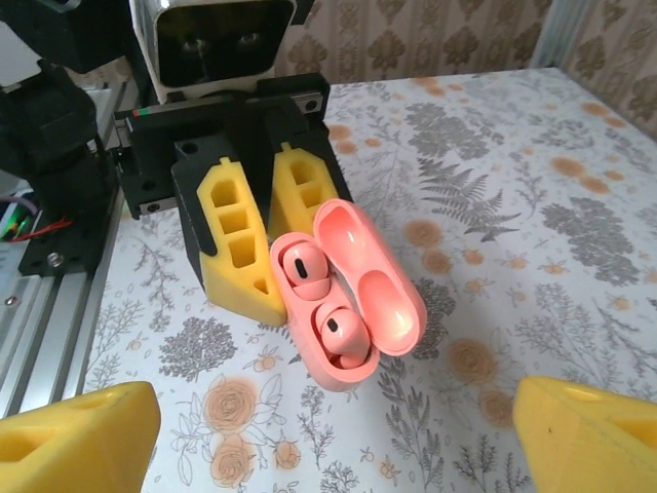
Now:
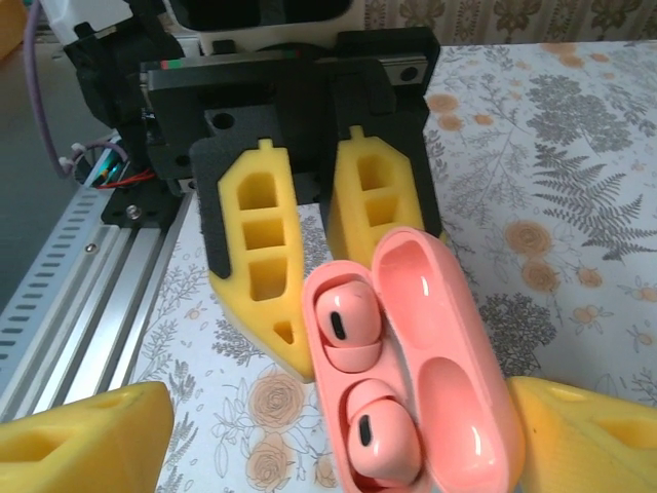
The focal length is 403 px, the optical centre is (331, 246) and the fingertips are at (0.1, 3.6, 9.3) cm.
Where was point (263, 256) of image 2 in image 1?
[237, 237]
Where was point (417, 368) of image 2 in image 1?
[356, 283]
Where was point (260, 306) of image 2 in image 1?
[241, 271]
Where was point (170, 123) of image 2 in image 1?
[145, 155]
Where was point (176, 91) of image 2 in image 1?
[150, 131]
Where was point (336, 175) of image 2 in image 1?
[274, 178]
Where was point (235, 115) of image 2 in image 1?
[198, 143]
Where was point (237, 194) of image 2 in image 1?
[211, 197]
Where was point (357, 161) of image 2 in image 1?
[289, 166]
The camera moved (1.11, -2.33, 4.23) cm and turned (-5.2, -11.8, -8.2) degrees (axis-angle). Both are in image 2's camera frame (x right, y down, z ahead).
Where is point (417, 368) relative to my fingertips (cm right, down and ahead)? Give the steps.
In image 1: (356, 283)
Lens distortion: small
With the camera's turn undone = (356, 283) rotated by (5.2, 11.8, 8.2) degrees = (438, 256)
Shift in y = 256 − 368 = -112 px
Pixels from centre = 256 − 246 = 10 px
Depth = (focal length × move down − pixels from centre × move ahead) ÷ shift = (403 × (-2.33) − 10 × 4.23) ÷ (-112) = (-938.99 − 42.3) ÷ (-112) = -981.29 ÷ (-112) = 8.8 cm
Right of the camera = (x − centre x) × depth ÷ focal length = (417 − 331) × 8.8 ÷ 403 = 1.9 cm
Down from the camera = (y − centre y) × depth ÷ focal length = (368 − 246) × 8.8 ÷ 403 = 2.7 cm
From the fingertips = (right, down, depth) − fingertips = (1.9, 2.7, 8.8) − (0.1, 3.6, 9.3) = (1.8, -0.9, -0.5) cm
Would closing now pinch that exact spot? maybe
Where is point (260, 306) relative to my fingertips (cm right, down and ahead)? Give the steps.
In image 1: (241, 271)
Lens distortion: small
With the camera's turn undone = (241, 271) rotated by (5.2, 11.8, 8.2) degrees = (325, 227)
Shift in y = 227 − 306 = -79 px
Pixels from centre = 227 − 246 = -19 px
Depth = (focal length × move down − pixels from centre × move ahead) ÷ shift = (403 × (-2.33) − (-19) × 4.23) ÷ (-79) = (-938.99 − (-80.37)) ÷ (-79) = -858.62 ÷ (-79) = 10.9 cm
Right of the camera = (x − centre x) × depth ÷ focal length = (260 − 331) × 10.9 ÷ 403 = -1.9 cm
Down from the camera = (y − centre y) × depth ÷ focal length = (306 − 246) × 10.9 ÷ 403 = 1.6 cm
From the fingertips = (right, down, depth) − fingertips = (-1.9, 1.6, 10.9) − (0.1, 3.6, 9.3) = (-2.0, -2.0, 1.6) cm
Would closing now pinch that exact spot? no
